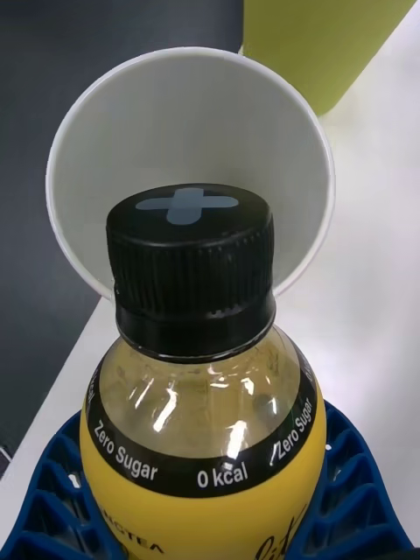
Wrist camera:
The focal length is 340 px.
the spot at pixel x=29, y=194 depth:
1300 mm
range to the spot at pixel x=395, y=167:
493 mm
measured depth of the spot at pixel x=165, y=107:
307 mm
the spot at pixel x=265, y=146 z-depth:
319 mm
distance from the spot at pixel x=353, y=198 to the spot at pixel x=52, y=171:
401 mm
